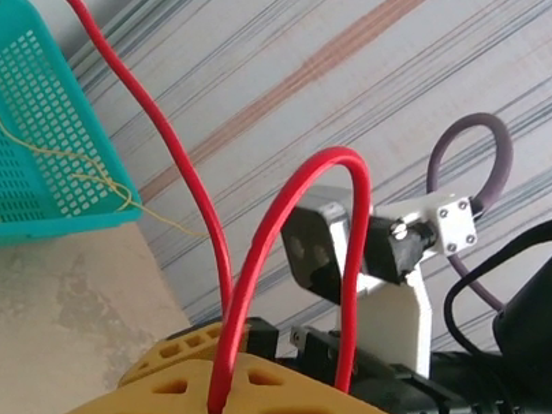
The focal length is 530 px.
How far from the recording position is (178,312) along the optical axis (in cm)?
76.5

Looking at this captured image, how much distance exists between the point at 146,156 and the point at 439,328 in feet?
1.68

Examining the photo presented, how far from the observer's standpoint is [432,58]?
738mm

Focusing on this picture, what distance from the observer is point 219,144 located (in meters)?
0.83

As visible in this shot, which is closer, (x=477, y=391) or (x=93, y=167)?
(x=477, y=391)

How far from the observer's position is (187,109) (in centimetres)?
84.5

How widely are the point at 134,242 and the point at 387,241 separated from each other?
2.048 feet

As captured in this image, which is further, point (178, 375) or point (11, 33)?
point (11, 33)

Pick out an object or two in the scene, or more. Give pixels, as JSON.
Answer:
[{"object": "red cable", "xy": [253, 258]}]

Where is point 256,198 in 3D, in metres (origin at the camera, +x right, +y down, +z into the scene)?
(-0.032, -0.013, 0.819)

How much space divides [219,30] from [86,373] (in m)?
0.54

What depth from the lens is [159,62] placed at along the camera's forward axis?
2.808 feet

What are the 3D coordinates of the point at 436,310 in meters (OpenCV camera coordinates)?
(0.212, 0.138, 0.749)

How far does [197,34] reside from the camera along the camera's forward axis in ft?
2.73

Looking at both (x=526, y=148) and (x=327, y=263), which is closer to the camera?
(x=327, y=263)

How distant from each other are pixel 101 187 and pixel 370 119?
38.3 cm

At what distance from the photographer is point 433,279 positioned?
748 mm

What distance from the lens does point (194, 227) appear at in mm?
850
